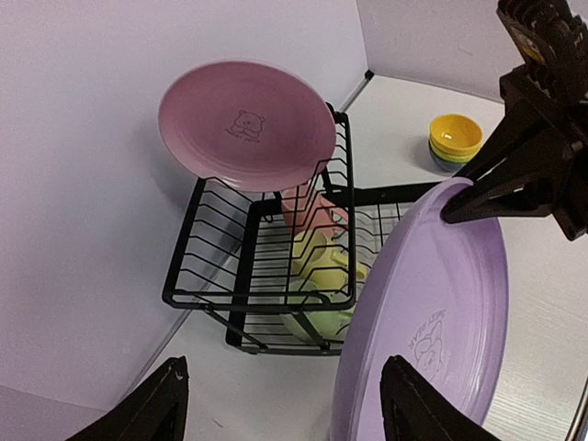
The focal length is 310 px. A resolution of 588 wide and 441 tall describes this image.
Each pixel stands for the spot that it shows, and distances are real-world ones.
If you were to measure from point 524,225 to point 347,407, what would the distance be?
22.63 inches

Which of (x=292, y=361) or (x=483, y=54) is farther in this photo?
(x=483, y=54)

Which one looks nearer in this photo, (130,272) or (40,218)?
(40,218)

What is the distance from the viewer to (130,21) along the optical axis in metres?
0.328

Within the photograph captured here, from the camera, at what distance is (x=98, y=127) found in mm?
356

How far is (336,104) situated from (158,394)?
0.834 metres

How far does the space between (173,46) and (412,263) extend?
43.6cm

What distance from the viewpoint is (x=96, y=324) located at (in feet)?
1.443

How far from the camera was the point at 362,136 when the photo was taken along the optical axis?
72.1 centimetres

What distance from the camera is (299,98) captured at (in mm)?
299

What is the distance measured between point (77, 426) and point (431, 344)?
0.570m

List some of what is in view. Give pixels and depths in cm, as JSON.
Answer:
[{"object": "pink plate", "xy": [246, 124], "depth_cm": 34.7}]

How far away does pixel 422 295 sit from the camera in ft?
0.503

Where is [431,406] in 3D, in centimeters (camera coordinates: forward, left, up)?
(6.1, -3.6, -4.6)

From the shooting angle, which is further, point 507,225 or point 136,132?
point 507,225

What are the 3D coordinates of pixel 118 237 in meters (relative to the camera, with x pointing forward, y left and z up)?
(0.437, 0.257, -0.034)

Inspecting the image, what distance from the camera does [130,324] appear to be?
502 millimetres

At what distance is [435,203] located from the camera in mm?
156
